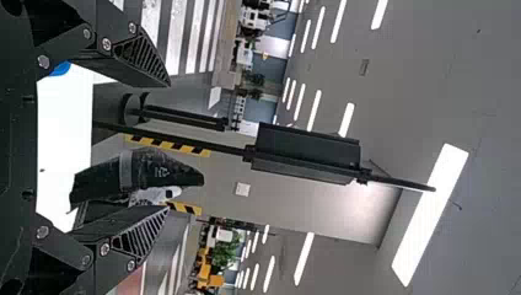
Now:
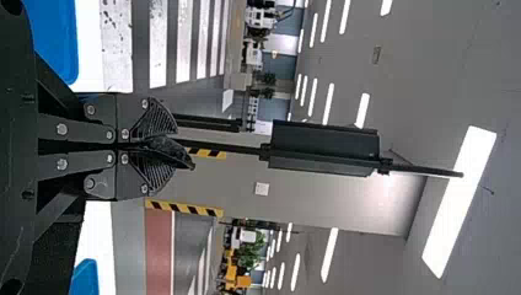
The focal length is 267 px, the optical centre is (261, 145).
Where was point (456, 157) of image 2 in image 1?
[430, 172]
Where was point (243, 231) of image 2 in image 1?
[220, 230]
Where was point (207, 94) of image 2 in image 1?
[194, 89]
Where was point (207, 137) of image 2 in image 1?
[191, 133]
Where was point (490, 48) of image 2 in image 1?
[469, 72]
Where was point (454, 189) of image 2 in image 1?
[426, 203]
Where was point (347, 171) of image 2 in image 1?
[327, 178]
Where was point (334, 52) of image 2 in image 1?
[324, 60]
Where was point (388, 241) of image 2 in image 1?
[361, 249]
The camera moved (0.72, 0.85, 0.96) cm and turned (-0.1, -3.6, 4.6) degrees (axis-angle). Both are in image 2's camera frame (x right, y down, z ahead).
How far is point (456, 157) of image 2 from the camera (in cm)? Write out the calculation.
Match in image 1: (430, 172)
Lens distortion: small
Without the rotation = (430, 172) rotated by (0.1, 3.6, -4.6) degrees = (456, 158)
Parallax in y = 158 - 157 = 1 px, too small to triangulate
Depth by eye ≈ 212.3 cm
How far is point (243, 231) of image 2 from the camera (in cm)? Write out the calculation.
Match in image 1: (220, 230)
Lens distortion: small
Without the rotation = (220, 230) rotated by (0.1, 3.6, -4.6) degrees = (244, 231)
Parallax in x = 244 - 243 = 1 px, too small to triangulate
Depth by eye ≈ 889.0 cm
